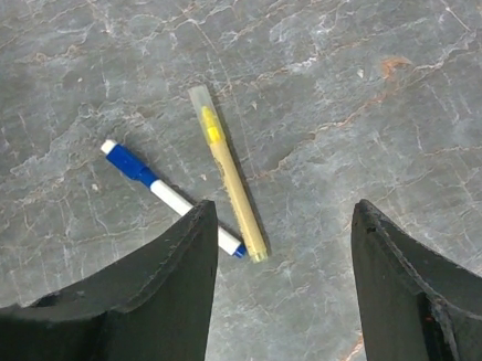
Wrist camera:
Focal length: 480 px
**Question:** If someone wants the gripper to back off from the yellow pen @ (215, 137), which way, right or left, should they move it in the camera's view?
**Answer:** Right.

**Question:** Would turning the camera right swing it away from or toward the blue-capped pen @ (117, 154)?
**Answer:** Away from.

**Question:** If someone looked at this image through the back of the sheet, on which side of the blue-capped pen @ (117, 154) would they see the yellow pen @ (215, 137), left or right?
**Answer:** Left.

